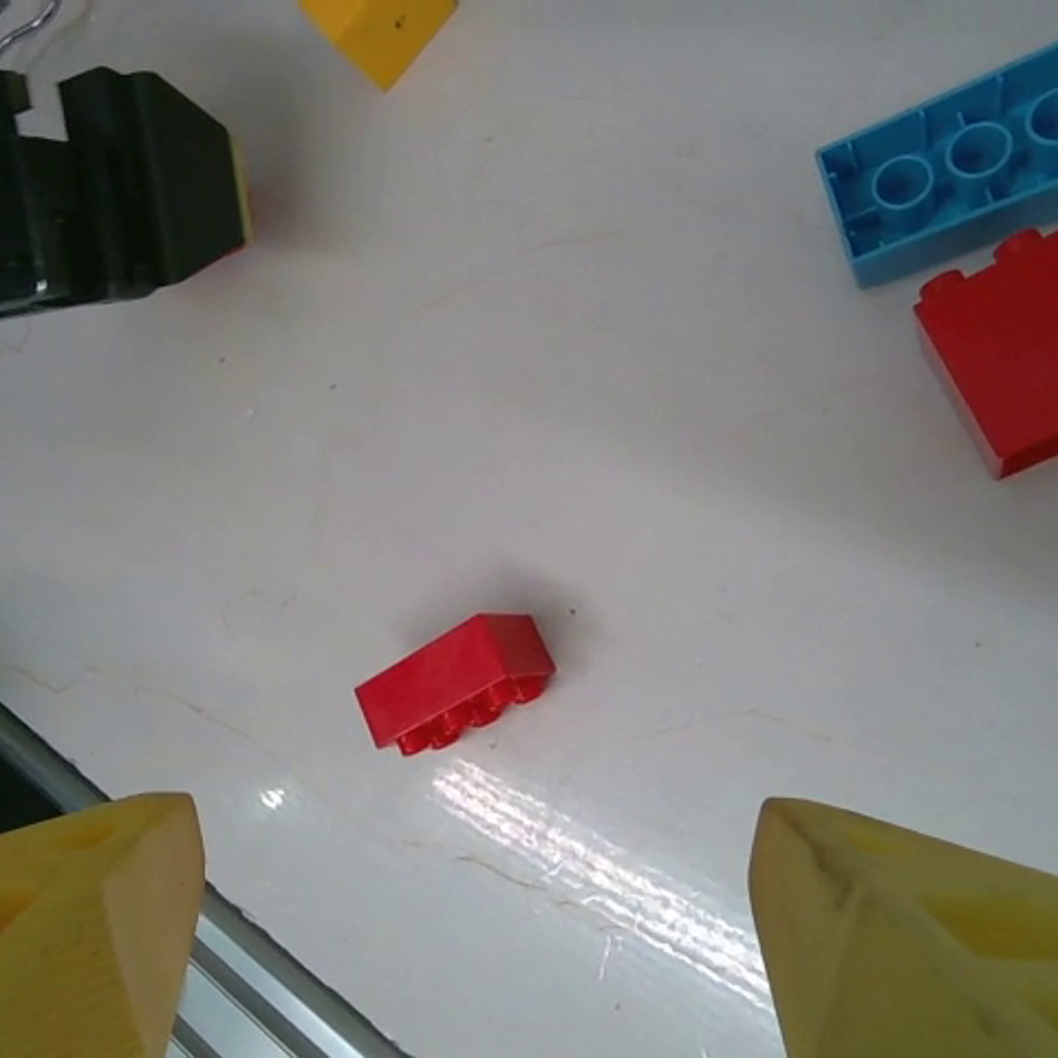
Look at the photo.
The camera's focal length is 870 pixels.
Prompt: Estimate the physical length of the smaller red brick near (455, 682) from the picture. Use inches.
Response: 2.2 in

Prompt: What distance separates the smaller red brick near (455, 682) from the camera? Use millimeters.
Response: 236 mm

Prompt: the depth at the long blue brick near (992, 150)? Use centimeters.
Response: 19.5 cm

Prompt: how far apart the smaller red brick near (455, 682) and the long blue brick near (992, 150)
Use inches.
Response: 7.2 in

